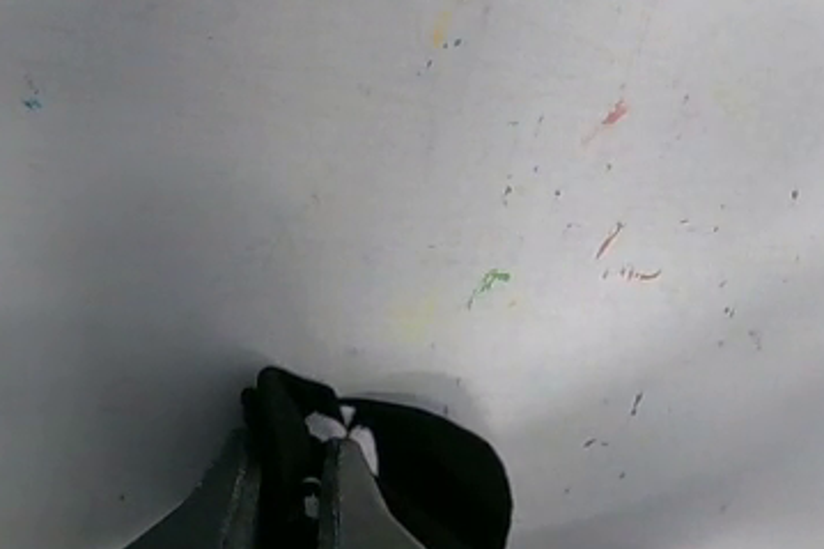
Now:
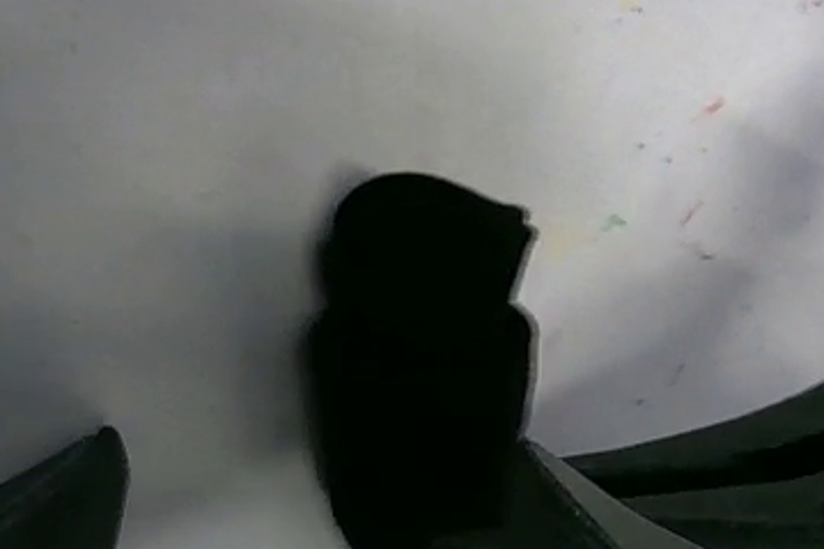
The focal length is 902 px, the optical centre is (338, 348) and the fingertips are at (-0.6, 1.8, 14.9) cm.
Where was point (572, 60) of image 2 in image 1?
[369, 129]
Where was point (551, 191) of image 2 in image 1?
[387, 275]
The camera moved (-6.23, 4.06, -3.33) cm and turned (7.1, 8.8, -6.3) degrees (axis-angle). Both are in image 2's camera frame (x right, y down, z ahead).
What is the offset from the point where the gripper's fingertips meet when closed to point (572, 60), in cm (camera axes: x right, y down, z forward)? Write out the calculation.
In image 1: (369, 129)
Lens distortion: small
Corrected for the turn = (369, 129) rotated by (-7.1, -8.8, 6.3) degrees = (248, 241)
Disparity in x = 248 - 572 = -324 px
Pixels from centre = 248 - 338 = -90 px
Depth = (focal length · move right - pixels from centre · move ahead) / disparity = (902 · (-6.23) - (-90) · (-3.33)) / (-324) = (-5619.46 - 299.7) / (-324) = -5919.16 / (-324) = 18.3 cm
Right of the camera = (x - centre x) · depth / focal length = (572 - 338) · 18.3 / 902 = 4.7 cm
Down from the camera = (y - centre y) · depth / focal length = (60 - 348) · 18.3 / 902 = -5.8 cm
Offset = (right, down, depth) - fingertips = (4.7, -5.8, 18.3) - (-0.6, 1.8, 14.9) = (5.3, -7.6, 3.4) cm
Is that point where the fingertips would close? no
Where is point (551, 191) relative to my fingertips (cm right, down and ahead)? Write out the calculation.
In image 1: (387, 275)
Lens distortion: small
Corrected for the turn = (387, 275) rotated by (-7.1, -8.8, 6.3) degrees = (250, 385)
Disparity in x = 250 - 551 = -301 px
Pixels from centre = 250 - 338 = -88 px
Depth = (focal length · move right - pixels from centre · move ahead) / disparity = (902 · (-6.23) - (-88) · (-3.33)) / (-301) = (-5619.46 - 293.04) / (-301) = -5912.5 / (-301) = 19.6 cm
Right of the camera = (x - centre x) · depth / focal length = (551 - 338) · 19.6 / 902 = 4.6 cm
Down from the camera = (y - centre y) · depth / focal length = (191 - 348) · 19.6 / 902 = -3.4 cm
Offset = (right, down, depth) - fingertips = (4.6, -3.4, 19.6) - (-0.6, 1.8, 14.9) = (5.2, -5.2, 4.7) cm
Is that point where the fingertips would close? no
